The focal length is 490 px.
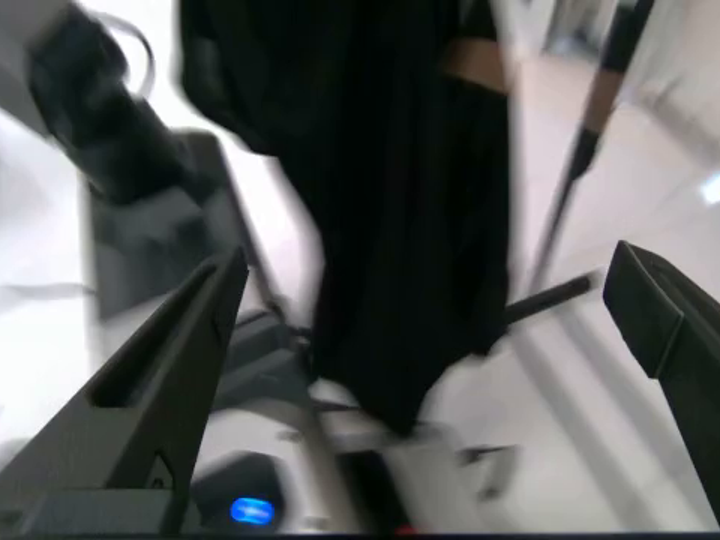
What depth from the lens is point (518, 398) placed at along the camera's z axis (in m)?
1.072

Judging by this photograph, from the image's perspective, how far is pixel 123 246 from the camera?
0.463 meters

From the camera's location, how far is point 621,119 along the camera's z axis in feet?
5.222

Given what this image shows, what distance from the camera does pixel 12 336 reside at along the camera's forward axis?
126.4 centimetres

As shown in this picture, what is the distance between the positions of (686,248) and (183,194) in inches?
51.78

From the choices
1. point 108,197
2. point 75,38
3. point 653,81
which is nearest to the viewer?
point 75,38

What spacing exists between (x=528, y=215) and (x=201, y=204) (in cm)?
112.2

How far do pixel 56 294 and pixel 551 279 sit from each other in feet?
4.270

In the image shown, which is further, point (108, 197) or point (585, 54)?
point (585, 54)

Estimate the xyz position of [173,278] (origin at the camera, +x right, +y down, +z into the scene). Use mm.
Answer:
(-162, 7, 435)

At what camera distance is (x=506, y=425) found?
1.041m

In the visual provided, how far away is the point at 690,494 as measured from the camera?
91.7cm

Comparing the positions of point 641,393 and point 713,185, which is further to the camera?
point 713,185

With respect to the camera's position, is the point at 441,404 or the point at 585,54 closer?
the point at 441,404

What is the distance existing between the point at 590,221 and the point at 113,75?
1.285 m

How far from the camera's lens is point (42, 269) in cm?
137.9

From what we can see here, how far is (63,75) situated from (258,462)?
319 mm

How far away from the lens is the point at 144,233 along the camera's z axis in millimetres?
468

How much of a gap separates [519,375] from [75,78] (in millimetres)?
1007

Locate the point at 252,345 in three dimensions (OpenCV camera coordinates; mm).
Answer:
(-86, 62, 402)

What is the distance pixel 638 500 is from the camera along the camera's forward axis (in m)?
0.924

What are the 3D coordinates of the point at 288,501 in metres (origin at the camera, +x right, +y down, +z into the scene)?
(-0.049, 0.161, 0.341)

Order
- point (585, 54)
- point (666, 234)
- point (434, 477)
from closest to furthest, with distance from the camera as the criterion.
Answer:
point (434, 477)
point (666, 234)
point (585, 54)
